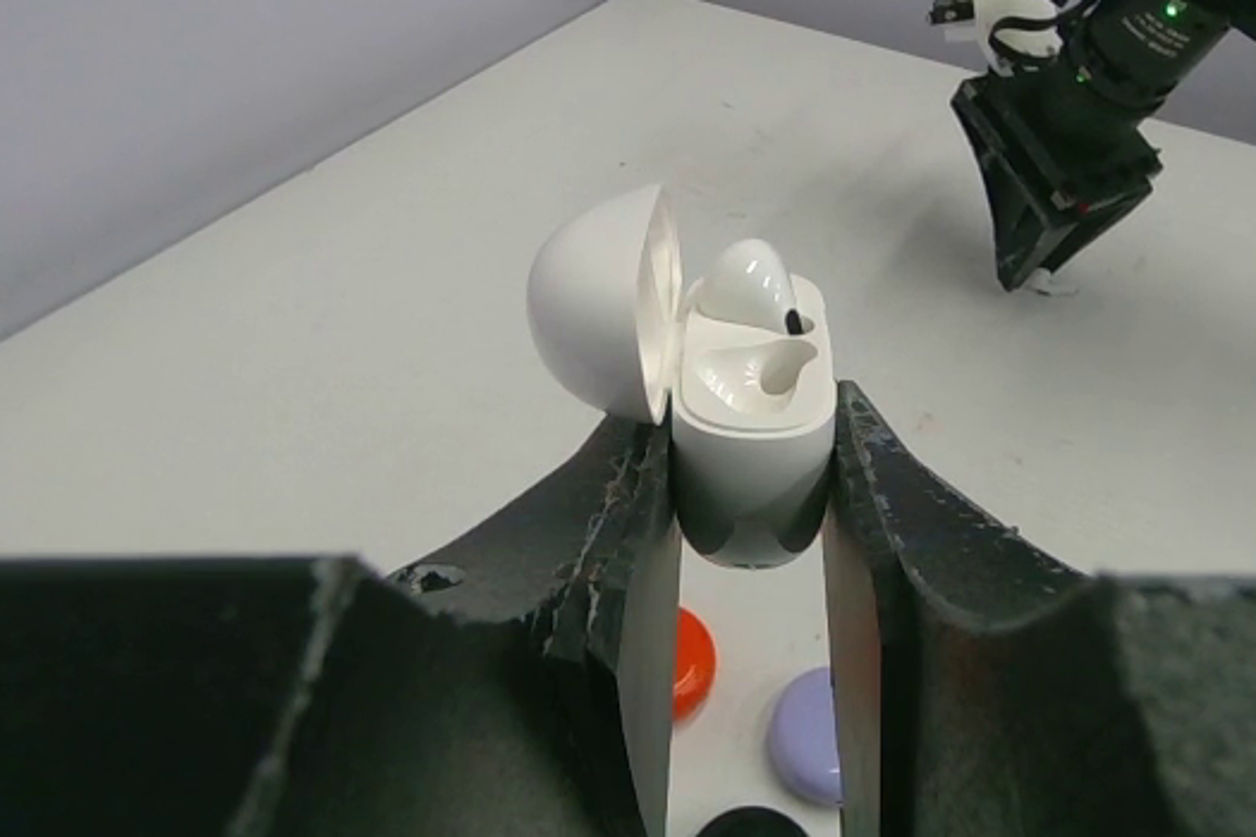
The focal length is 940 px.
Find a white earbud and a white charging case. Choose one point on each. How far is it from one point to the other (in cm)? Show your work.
White earbud: pixel (745, 290), depth ≈ 13.3 cm
White charging case: pixel (745, 393), depth ≈ 12.1 cm
Difference in the image plane ≈ 1.3 cm
Depth difference = 13.3 − 12.1 = 1.2 cm
Straight-line distance = √(difference in the image plane² + depth difference²) = √(1.3² + 1.2²) = 1.8 cm
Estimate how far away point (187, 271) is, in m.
0.562
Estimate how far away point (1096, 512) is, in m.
0.446
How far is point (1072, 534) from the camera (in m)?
0.436
